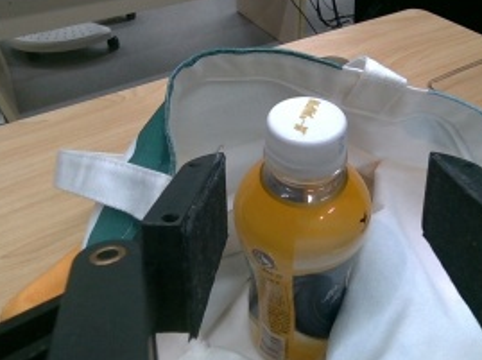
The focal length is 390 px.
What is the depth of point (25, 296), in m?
0.196
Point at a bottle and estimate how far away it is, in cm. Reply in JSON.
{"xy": [301, 197], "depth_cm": 14.7}
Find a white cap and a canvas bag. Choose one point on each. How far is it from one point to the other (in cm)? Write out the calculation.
White cap: pixel (305, 145), depth ≈ 13.2 cm
Canvas bag: pixel (407, 330), depth ≈ 20.3 cm
Difference in the image plane ≈ 11.1 cm
Depth difference = 20.3 − 13.2 = 7.1 cm
Distance = √(difference in the image plane² + depth difference²) = √(11.1² + 7.1²) = 13.2 cm
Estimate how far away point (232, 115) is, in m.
0.244
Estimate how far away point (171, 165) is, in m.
0.183
